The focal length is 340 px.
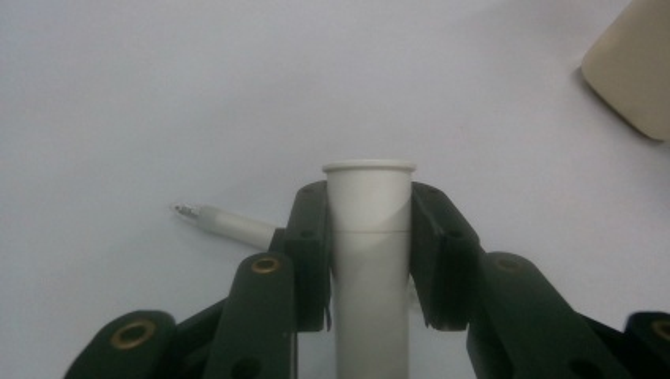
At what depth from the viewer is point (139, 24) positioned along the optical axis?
221 mm

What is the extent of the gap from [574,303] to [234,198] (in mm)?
173

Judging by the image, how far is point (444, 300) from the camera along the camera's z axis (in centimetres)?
7.5

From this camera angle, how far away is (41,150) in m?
0.175

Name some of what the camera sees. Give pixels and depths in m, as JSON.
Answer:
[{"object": "beige square cup", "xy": [631, 71], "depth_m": 0.197}]

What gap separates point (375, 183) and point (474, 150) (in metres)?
0.132

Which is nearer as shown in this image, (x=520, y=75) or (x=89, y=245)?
(x=89, y=245)

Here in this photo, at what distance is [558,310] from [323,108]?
166 mm

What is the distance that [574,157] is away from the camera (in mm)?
201

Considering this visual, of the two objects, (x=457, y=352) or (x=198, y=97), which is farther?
(x=198, y=97)

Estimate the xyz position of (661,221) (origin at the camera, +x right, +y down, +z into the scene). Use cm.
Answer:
(18.0, 1.8, 18.6)

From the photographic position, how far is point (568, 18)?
26.1cm

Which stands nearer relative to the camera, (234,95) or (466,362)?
(466,362)

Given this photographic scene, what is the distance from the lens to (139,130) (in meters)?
0.185

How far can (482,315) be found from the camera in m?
0.066

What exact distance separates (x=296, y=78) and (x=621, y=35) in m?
0.190

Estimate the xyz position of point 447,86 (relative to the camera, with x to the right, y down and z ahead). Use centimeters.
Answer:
(7.3, -6.6, 21.9)

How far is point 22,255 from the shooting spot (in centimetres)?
15.2
